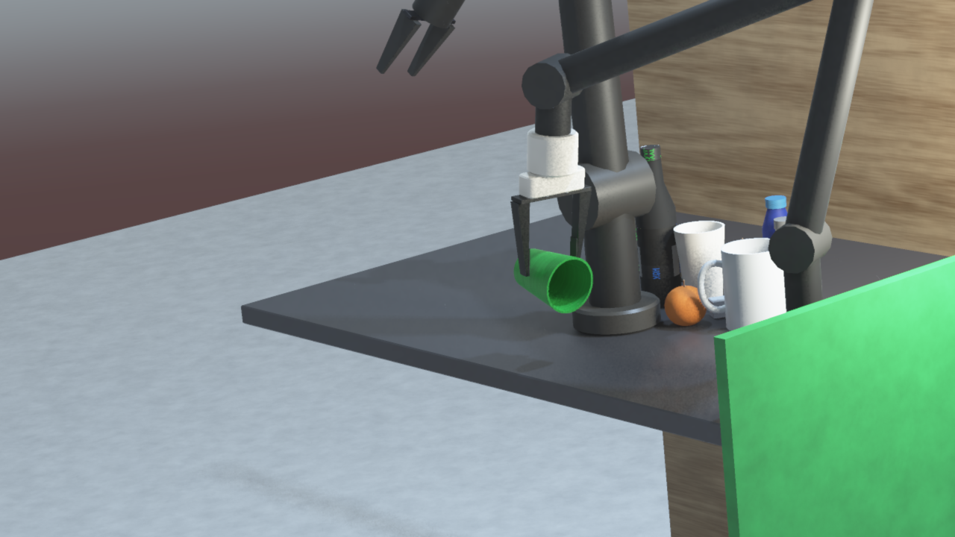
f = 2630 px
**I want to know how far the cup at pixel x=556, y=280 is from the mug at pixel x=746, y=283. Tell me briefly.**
Close to 0.26 m.

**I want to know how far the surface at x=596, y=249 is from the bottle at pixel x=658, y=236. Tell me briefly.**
Close to 0.15 m.

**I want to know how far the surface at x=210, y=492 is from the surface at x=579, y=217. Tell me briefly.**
Close to 2.45 m.

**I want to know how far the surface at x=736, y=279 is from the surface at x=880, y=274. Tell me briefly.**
Close to 0.35 m.

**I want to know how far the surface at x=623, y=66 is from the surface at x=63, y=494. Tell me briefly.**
Close to 2.85 m.

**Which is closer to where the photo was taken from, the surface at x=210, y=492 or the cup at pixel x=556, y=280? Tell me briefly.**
The cup at pixel x=556, y=280, it seems.

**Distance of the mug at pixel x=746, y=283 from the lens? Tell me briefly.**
Its depth is about 3.64 m.

